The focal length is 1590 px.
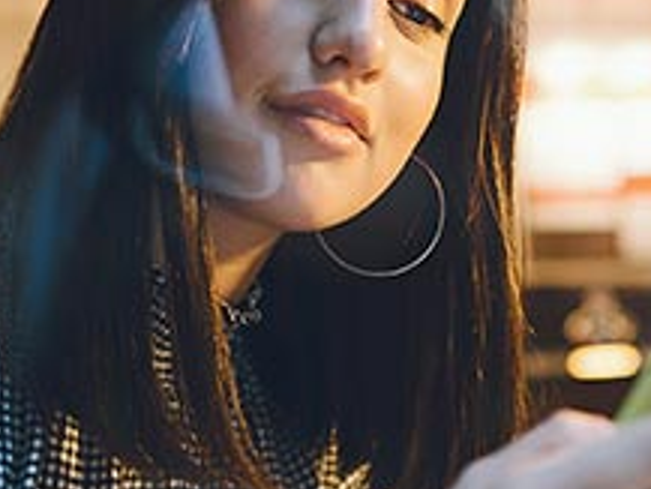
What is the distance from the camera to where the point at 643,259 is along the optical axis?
168cm

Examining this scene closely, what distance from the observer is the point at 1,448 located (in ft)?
2.33

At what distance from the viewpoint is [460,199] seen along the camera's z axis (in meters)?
0.75

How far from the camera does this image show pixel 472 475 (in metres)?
0.49

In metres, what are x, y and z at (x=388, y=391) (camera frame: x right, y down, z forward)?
(0.03, 0.07, 0.79)

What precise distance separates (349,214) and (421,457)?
0.13 m

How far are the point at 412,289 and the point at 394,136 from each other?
10 centimetres

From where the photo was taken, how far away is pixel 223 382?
2.47ft

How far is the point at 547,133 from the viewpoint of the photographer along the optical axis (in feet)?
3.80

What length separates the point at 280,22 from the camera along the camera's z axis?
68 centimetres

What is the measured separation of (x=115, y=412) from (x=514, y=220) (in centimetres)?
21

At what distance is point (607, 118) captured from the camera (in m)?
1.85

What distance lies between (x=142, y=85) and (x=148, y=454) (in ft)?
0.54

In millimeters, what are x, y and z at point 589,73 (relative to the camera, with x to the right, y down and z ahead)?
(300, -196, 1800)

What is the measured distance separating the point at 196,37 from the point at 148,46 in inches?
1.1

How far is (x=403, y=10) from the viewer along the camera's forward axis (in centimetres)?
68

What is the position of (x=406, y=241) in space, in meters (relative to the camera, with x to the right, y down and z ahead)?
(0.04, 0.00, 0.75)

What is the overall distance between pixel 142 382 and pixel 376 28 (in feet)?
0.63
